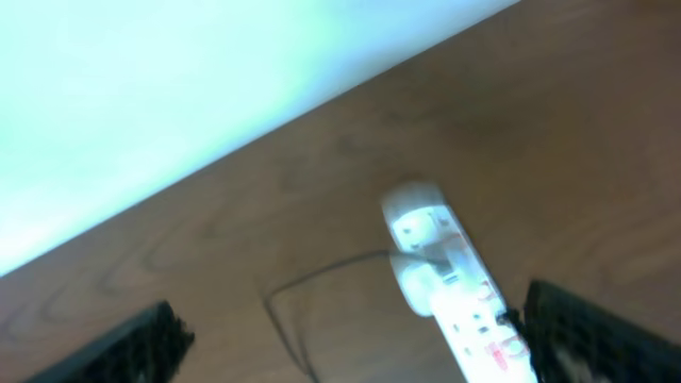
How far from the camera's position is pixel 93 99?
37.3 cm

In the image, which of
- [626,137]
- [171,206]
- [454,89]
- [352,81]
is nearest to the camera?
[626,137]

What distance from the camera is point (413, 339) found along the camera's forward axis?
36.7 centimetres

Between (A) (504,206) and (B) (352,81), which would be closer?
(A) (504,206)

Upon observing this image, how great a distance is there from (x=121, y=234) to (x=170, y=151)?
0.567ft

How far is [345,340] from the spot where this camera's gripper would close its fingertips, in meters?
0.322

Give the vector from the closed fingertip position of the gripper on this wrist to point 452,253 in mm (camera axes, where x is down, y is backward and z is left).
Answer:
(27, -238, -112)

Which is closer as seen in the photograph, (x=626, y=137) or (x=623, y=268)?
(x=623, y=268)

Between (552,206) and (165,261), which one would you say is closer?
(552,206)

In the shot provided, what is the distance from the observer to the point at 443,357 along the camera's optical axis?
1.157 feet

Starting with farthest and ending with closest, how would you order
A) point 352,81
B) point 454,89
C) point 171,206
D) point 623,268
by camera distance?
point 171,206
point 352,81
point 454,89
point 623,268

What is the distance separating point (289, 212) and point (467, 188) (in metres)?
0.225

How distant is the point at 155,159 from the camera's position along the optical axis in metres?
0.484

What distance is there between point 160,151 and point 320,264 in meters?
0.271

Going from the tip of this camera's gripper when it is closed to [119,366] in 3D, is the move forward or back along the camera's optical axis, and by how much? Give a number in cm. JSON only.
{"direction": "back", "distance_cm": 2.6}

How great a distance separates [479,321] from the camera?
0.331 metres

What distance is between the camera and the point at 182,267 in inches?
19.07

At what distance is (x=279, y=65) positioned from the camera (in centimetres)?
42.3

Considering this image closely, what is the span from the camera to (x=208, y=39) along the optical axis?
36.1 cm

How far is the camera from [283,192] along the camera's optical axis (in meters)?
0.474

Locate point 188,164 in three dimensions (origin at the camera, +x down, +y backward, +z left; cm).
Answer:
(-3.8, -51.9, 22.4)

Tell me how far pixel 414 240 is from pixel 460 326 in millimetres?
94

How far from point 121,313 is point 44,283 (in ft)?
0.598

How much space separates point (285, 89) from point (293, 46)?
0.067 m

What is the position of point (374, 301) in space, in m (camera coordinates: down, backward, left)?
(0.127, -0.392, -0.042)

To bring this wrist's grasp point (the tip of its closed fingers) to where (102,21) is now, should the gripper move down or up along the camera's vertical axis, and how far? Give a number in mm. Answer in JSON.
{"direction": "up", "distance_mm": 188}

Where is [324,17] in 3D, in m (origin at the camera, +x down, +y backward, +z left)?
(-0.194, -0.387, 0.015)
